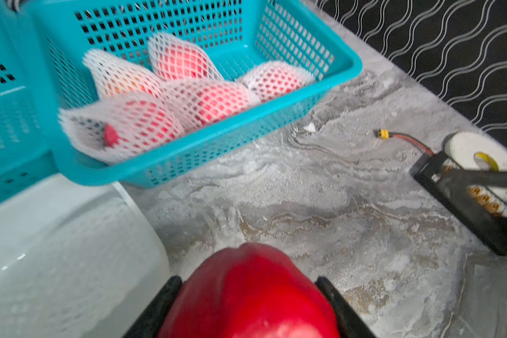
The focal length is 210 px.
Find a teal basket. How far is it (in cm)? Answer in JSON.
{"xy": [247, 32], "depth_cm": 39.9}
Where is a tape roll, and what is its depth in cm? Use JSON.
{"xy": [469, 147], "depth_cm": 35.8}
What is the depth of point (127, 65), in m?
0.244
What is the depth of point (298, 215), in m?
0.278
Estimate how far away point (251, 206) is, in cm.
27.6
